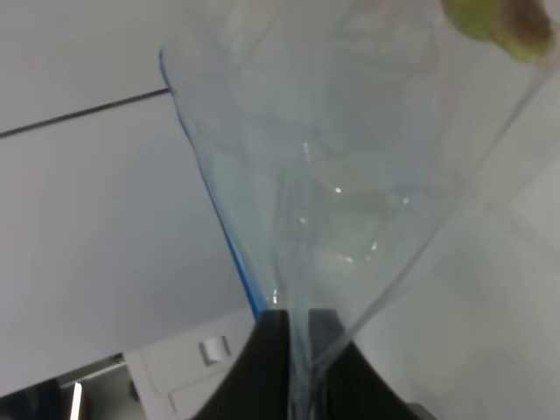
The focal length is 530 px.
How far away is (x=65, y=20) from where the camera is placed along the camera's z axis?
56.9 centimetres

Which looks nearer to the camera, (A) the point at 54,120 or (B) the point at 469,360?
(B) the point at 469,360

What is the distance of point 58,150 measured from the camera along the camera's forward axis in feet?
2.014

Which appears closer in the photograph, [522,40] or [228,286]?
[522,40]

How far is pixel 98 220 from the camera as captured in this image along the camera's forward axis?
0.652m

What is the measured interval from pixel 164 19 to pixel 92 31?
7.8 centimetres

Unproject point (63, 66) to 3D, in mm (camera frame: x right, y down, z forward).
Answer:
(-236, -161, 585)

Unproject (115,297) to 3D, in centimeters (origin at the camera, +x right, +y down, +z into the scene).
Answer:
(-21.3, 11.1, 69.4)

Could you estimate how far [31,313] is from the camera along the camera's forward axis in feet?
2.192

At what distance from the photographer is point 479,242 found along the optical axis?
0.324m

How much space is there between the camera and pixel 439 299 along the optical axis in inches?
15.29

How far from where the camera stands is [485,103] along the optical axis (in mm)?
285

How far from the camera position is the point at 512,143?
0.273 metres

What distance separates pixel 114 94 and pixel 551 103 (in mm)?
489

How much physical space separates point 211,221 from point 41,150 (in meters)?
0.218

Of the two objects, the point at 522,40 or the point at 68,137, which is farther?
the point at 68,137

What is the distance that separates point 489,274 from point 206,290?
0.470m

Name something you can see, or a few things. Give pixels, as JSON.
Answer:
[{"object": "bag", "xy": [350, 175]}]
